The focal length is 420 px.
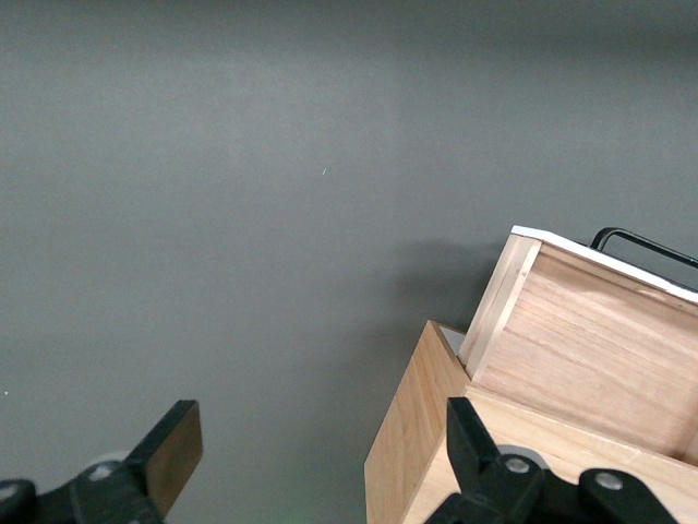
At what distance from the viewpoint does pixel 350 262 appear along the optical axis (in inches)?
23.38

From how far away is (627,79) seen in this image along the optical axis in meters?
0.541

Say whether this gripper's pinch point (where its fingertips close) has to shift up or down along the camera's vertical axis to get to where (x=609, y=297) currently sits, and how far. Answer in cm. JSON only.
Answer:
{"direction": "up", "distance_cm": 2.7}

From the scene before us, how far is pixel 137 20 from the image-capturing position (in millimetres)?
526

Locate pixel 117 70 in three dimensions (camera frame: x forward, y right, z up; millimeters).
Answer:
(538, -302, 252)

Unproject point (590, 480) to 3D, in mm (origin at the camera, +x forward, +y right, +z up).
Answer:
(99, 56, -51)

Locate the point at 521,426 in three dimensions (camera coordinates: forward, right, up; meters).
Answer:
(0.412, 0.166, -0.156)

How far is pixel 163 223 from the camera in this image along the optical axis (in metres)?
0.582

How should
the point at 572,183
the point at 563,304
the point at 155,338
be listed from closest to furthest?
1. the point at 563,304
2. the point at 572,183
3. the point at 155,338

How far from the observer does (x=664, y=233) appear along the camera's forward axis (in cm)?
58.5

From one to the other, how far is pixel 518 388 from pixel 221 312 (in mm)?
409

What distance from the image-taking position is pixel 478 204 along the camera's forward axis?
57.6 cm

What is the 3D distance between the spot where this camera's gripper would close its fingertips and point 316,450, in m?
0.547

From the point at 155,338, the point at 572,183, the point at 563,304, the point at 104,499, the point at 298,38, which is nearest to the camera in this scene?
the point at 104,499

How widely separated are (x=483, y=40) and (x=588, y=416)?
18.93 inches

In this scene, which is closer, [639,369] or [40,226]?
[639,369]

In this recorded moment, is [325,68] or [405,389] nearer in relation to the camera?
[325,68]

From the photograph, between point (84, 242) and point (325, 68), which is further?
point (84, 242)

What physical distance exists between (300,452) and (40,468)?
416 mm

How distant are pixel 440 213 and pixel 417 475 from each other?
0.327m

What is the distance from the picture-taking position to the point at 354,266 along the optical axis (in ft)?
1.953

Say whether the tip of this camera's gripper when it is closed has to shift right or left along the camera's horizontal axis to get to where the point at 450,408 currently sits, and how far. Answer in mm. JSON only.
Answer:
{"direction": "right", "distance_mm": 44}

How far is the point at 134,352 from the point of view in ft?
2.049

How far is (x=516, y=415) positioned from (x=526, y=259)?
0.153 metres

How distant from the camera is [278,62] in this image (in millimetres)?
537

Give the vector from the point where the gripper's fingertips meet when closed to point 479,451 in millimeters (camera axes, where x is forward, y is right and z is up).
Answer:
(-49, 45, 12)

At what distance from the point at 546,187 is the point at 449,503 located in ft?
1.854
